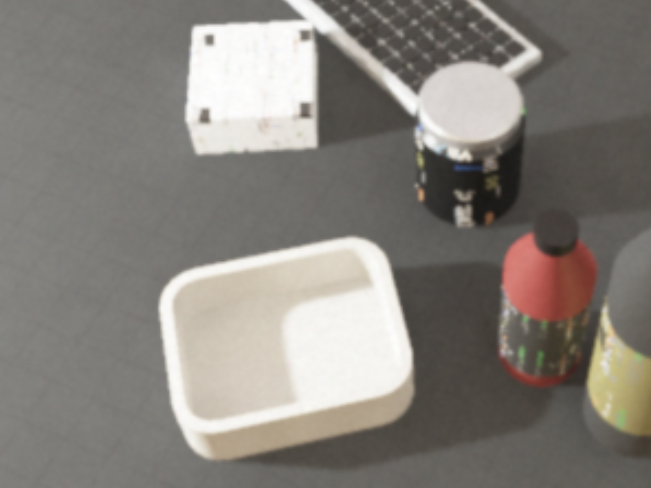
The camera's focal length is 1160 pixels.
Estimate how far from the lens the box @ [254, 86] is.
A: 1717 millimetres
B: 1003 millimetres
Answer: B
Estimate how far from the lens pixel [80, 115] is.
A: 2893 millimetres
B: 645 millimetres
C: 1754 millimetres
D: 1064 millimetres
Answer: D
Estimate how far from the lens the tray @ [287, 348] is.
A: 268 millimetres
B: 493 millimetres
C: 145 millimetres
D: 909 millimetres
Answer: D
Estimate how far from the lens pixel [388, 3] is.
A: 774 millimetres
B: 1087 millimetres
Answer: B
